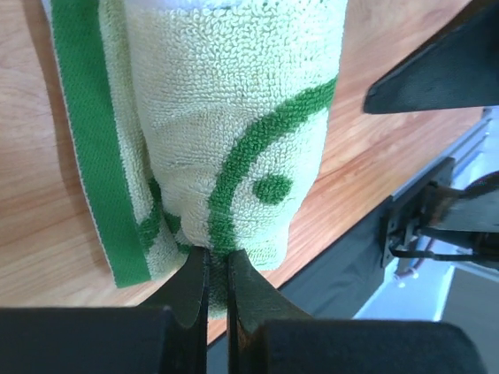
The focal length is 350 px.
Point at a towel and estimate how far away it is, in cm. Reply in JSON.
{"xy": [199, 88], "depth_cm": 9.5}
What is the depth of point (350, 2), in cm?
21.6
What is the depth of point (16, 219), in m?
0.118
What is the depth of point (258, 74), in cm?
9.2
